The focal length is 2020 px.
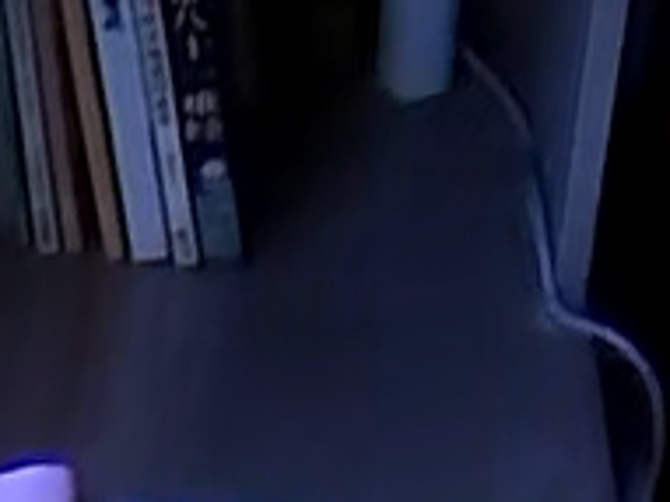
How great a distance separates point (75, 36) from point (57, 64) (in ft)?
0.062

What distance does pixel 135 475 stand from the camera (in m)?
1.122

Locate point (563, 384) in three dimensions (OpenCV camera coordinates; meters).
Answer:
(0.125, 0.073, 1.111)

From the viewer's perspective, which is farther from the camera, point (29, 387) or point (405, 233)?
point (405, 233)

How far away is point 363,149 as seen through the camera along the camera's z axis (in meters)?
1.267

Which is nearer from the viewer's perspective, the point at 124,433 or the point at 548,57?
the point at 124,433

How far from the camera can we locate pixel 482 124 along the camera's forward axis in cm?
130.8

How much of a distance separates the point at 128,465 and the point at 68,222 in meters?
0.156

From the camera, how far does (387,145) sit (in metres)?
1.289

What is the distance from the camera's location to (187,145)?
1070 mm

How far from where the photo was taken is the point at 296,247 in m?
1.163

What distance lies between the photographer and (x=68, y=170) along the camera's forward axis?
45.36 inches

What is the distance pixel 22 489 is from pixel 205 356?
48.6 centimetres

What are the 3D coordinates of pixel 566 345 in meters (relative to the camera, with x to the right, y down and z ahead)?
(0.125, 0.051, 1.094)

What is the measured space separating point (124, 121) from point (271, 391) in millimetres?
177

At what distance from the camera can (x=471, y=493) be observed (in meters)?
1.119

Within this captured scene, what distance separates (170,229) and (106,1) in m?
0.143

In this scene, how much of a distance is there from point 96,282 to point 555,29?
1.220 ft

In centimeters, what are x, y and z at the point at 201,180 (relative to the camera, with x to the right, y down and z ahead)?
(-7.2, -3.8, 108.7)

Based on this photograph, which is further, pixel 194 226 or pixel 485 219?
pixel 485 219

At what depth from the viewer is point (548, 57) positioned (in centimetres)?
132.7
